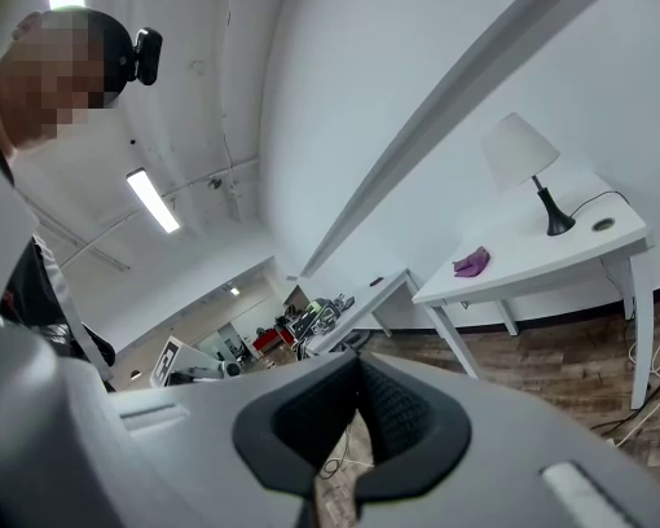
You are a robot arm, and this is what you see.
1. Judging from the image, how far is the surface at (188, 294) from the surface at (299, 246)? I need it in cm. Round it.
About 222 cm.
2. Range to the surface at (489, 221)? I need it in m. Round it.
0.82 m.
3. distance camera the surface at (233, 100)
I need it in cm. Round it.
The surface at (233, 100) sits about 160 cm away.
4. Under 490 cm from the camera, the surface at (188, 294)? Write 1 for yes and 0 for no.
1
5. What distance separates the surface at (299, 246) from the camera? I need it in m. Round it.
Maybe 2.86 m.
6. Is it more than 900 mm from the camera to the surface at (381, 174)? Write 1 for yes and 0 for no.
1
